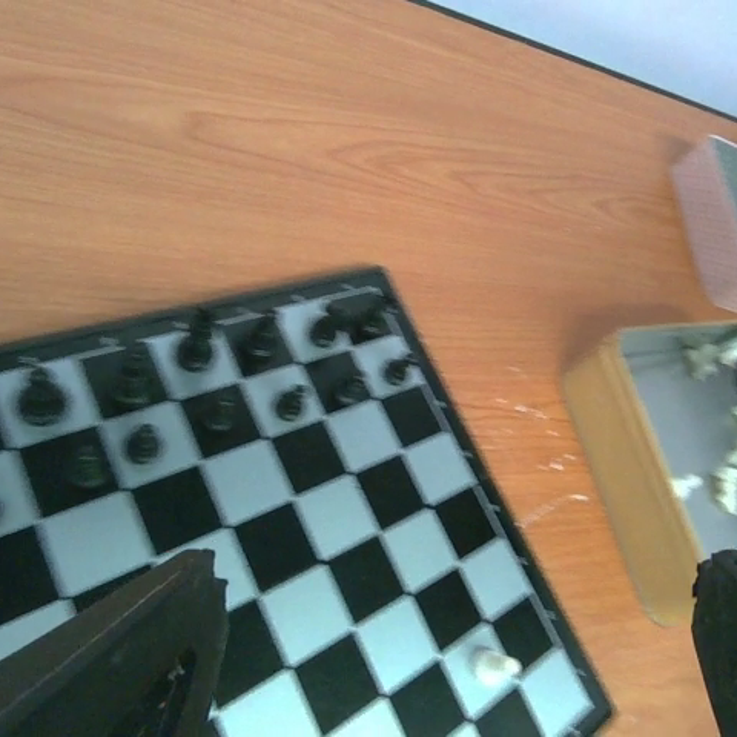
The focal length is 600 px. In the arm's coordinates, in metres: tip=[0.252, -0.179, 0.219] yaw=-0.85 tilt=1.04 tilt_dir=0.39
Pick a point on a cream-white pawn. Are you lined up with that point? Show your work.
Cream-white pawn: pixel (493, 667)
Where the gripper would land, going straight down: (235, 660)
Error right in the image ≈ 0.115 m
Error up in the image ≈ 0.001 m
Image right, in the arm's axes = (cos(yaw), sin(yaw)) = (cos(-0.85), sin(-0.85)) = (0.660, -0.751)
Image up, in the arm's axes = (-sin(yaw), cos(yaw)) = (0.751, 0.660)
Move = error right × image right + error up × image up = 0.115 × (0.660, -0.751) + 0.001 × (0.751, 0.660) = (0.077, -0.086) m
Goal = tip + move = (0.252, -0.179) + (0.077, -0.086) = (0.329, -0.265) m
Distance to move = √(0.077² + (-0.086)²) = 0.115 m
Lined up (within 0.02 m)? 0.115 ≥ 0.02, so no
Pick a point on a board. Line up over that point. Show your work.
Board: pixel (373, 561)
Where the gripper would land, going straight down: (235, 660)
Error right in the image ≈ 0.057 m
Error up in the image ≈ 0.045 m
Image right, in the arm's axes = (cos(yaw), sin(yaw)) = (cos(-0.85), sin(-0.85)) = (0.660, -0.751)
Image up, in the arm's axes = (-sin(yaw), cos(yaw)) = (0.751, 0.660)
Move = error right × image right + error up × image up = 0.057 × (0.660, -0.751) + 0.045 × (0.751, 0.660) = (0.071, -0.013) m
Goal = tip + move = (0.252, -0.179) + (0.071, -0.013) = (0.323, -0.192) m
Distance to move = √(0.071² + (-0.013)²) = 0.072 m
Lined up before moving (within 0.02 m)? 0.072 ≥ 0.02, so no
